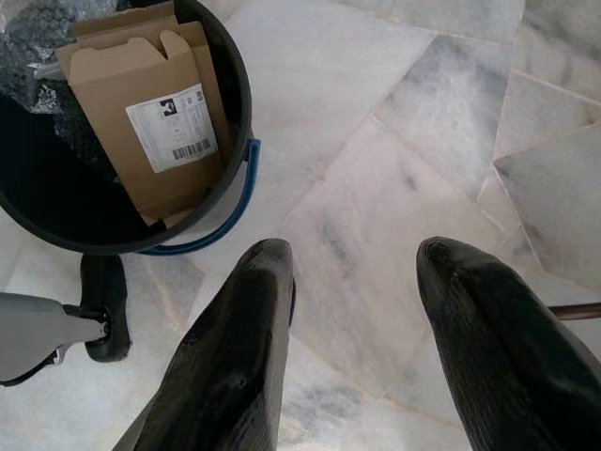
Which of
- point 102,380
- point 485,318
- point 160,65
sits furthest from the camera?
point 102,380

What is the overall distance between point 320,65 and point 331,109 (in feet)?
0.270

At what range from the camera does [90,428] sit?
635mm

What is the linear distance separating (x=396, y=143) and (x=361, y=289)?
0.867 ft

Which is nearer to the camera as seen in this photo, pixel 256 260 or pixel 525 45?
pixel 256 260

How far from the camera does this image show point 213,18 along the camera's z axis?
40.9 cm

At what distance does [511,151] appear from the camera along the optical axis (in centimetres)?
67.0

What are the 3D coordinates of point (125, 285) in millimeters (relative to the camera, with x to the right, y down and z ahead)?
(-296, 112, 651)

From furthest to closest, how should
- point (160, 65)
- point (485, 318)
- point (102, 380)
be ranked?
point (102, 380)
point (160, 65)
point (485, 318)

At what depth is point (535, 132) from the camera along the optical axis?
0.672 m

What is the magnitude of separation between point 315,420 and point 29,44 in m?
0.657

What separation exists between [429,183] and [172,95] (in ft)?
1.465

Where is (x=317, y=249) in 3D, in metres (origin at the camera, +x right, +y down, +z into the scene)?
(0.034, 0.051, 0.657)

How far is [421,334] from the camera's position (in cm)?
64.8

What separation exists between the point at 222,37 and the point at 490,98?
0.506 m

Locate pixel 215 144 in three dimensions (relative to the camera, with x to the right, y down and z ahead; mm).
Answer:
(-110, -102, 510)

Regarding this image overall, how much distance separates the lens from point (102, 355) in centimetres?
62.3

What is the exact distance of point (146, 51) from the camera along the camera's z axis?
1.321ft

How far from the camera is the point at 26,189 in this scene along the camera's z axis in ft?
1.405

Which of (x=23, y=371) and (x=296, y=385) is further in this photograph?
(x=296, y=385)

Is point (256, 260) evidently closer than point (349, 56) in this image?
Yes

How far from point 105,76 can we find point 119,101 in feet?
0.103

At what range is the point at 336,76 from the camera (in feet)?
2.210
